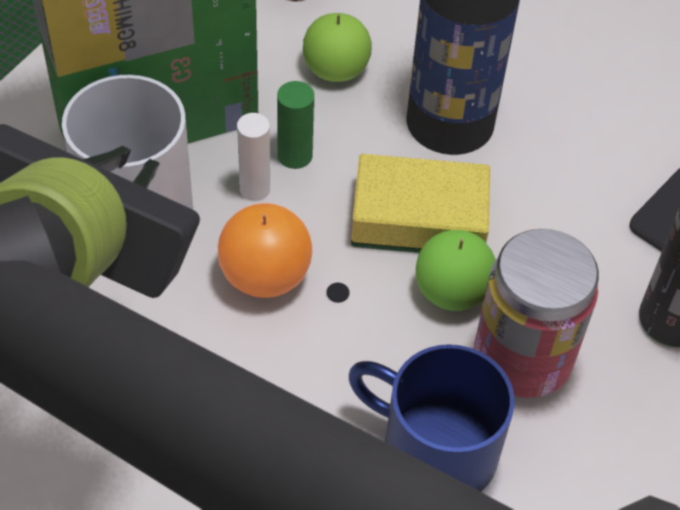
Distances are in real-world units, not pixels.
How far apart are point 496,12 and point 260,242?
0.804 feet

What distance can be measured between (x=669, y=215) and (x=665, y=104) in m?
0.130

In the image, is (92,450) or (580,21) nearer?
(92,450)

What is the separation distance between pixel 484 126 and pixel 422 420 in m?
0.271

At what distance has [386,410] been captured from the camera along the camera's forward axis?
92.9cm

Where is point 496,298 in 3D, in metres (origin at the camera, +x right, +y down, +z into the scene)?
(0.107, 0.030, 0.897)

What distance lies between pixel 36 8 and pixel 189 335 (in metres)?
0.269

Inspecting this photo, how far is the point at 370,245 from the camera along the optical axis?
1036 millimetres

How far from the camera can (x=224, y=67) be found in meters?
1.041

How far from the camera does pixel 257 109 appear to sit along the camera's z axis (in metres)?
1.097

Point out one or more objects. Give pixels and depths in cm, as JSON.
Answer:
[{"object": "cylinder", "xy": [254, 156], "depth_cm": 101.9}, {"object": "mug", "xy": [444, 409], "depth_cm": 95.3}]

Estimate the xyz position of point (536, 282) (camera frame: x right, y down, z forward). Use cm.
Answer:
(13.3, 1.9, 88.3)

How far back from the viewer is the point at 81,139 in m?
1.006

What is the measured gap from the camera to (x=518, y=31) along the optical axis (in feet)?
3.901

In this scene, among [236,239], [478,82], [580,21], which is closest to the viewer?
[236,239]

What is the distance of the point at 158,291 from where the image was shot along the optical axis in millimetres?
728

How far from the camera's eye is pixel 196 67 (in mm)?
1029

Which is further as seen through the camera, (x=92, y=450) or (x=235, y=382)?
(x=92, y=450)
